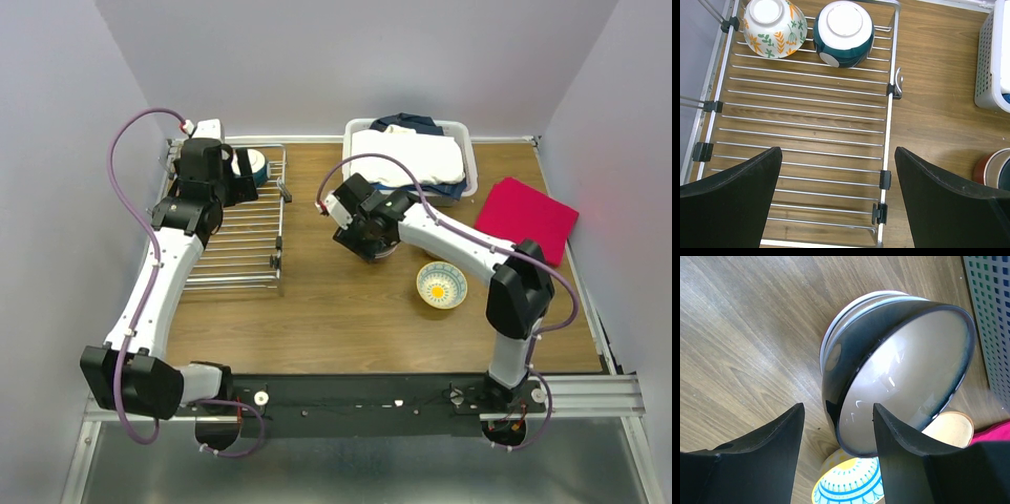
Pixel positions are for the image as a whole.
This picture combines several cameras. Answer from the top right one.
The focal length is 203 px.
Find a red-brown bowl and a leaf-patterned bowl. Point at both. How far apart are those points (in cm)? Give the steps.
Red-brown bowl: pixel (987, 165), depth ≈ 35.5 cm
Leaf-patterned bowl: pixel (774, 27), depth ≈ 33.8 cm
Offset across the image ≈ 44.2 cm
Depth offset = 35.5 - 33.8 = 1.7 cm
Total distance = √(offset across the image² + depth offset²) = √(44.2² + 1.7²) = 44.2 cm
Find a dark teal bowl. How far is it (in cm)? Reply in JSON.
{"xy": [844, 33], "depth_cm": 32.7}
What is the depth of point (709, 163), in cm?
38.7
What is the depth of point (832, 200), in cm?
39.0
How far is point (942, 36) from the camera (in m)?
0.458
